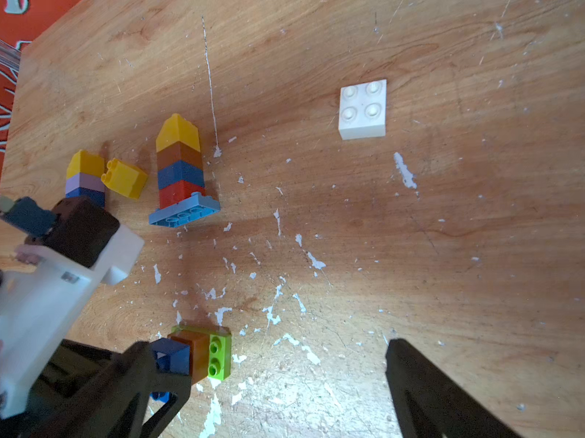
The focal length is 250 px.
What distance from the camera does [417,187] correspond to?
183 millimetres

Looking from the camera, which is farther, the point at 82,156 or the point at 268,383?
the point at 82,156

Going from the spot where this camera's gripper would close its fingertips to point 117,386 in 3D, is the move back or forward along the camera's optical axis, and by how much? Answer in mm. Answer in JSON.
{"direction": "back", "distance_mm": 24}

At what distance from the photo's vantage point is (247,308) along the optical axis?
0.215 metres

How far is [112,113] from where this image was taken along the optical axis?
338 millimetres

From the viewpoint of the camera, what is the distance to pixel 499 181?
16.7 centimetres

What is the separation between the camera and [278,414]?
0.635 ft

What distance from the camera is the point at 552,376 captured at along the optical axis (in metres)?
0.147

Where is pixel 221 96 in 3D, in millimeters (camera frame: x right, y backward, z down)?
(-79, -262, -126)

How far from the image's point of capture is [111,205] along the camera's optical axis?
307mm

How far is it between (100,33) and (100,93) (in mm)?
119

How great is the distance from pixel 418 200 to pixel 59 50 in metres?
0.682

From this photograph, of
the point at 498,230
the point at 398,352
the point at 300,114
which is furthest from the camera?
the point at 300,114

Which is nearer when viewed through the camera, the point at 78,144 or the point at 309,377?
the point at 309,377

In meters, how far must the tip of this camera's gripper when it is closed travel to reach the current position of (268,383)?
0.128

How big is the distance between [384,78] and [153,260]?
280 millimetres

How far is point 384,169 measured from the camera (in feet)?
0.630

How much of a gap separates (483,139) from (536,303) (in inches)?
3.77

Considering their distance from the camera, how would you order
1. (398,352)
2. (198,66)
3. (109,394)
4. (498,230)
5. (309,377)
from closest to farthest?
(109,394) < (398,352) < (498,230) < (309,377) < (198,66)

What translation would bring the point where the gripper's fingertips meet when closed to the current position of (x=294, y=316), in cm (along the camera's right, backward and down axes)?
(0.9, -10.4, 2.4)

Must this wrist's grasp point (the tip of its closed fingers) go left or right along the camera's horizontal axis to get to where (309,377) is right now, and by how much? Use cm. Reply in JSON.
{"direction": "right", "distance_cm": 2.1}

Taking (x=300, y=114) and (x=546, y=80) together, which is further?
(x=300, y=114)

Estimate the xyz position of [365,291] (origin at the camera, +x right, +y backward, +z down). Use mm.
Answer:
(52, -184, 49)

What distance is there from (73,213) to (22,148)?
0.544 m

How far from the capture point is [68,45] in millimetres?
427

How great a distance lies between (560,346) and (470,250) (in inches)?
2.29

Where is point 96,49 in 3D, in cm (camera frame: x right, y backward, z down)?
(-33.6, -38.3, -27.2)
